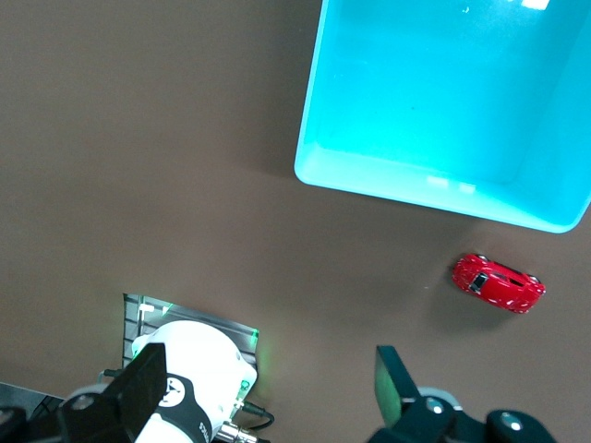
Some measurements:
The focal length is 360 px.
(1) Guess the length of the car. I need it in m.
Solution: 0.100 metres
(2) Give me the depth of the car. I need it in m.
Solution: 0.399 metres
(3) How broad is the car, in m?
Solution: 0.046 metres
